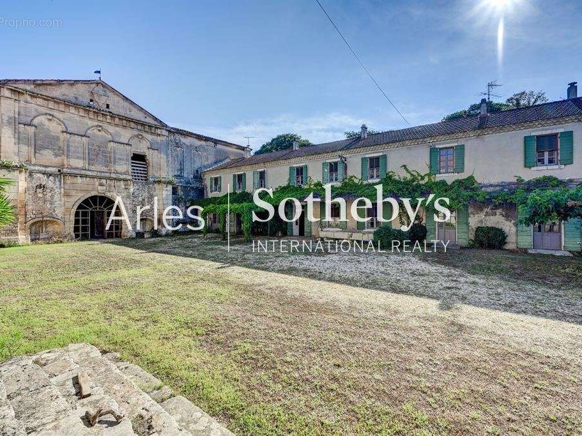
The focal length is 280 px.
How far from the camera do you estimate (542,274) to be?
822 cm

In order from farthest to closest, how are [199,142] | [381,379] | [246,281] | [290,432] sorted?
1. [199,142]
2. [246,281]
3. [381,379]
4. [290,432]

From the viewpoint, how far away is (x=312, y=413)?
8.04 ft

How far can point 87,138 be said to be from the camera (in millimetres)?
17364

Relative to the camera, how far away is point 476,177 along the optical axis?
13.8 m

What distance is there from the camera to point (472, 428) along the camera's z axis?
92.3 inches

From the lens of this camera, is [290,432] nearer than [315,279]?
Yes

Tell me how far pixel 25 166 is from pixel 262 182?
14060 mm

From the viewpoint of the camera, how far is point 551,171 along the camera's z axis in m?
12.3

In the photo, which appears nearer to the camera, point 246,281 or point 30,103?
point 246,281

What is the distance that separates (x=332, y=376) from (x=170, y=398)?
1636mm

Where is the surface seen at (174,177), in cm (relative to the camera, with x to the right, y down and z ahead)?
(-966, -332, 2234)

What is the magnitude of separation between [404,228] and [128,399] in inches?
566

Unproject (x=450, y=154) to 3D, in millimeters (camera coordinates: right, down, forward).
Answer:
(8062, -3261, 14529)

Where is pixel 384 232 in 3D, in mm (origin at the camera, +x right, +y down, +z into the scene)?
(4567, 691, 13835)

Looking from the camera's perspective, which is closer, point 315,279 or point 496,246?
point 315,279

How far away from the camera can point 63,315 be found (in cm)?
456

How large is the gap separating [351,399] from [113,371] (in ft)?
8.17

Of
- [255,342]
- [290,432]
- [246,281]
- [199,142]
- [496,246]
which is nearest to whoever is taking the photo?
[290,432]

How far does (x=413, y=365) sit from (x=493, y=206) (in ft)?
42.6

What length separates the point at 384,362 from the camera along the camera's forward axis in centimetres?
333

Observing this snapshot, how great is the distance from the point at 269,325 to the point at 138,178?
64.8 ft

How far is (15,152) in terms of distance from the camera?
14331mm
